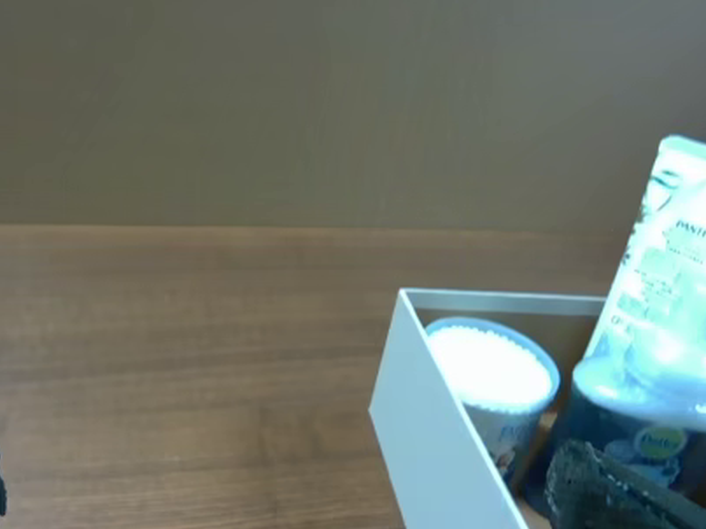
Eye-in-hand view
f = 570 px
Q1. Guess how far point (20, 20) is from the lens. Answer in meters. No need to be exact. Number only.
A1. 0.46

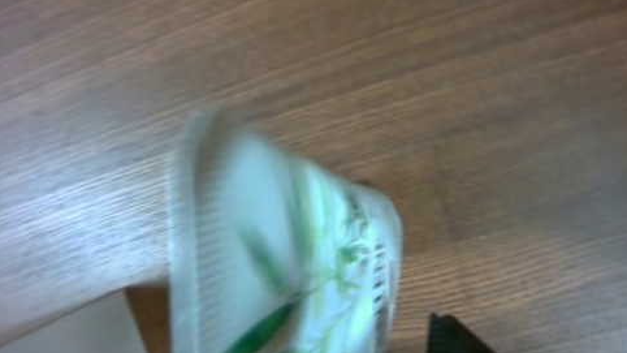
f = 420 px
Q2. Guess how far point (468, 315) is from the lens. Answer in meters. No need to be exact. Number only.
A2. 0.24

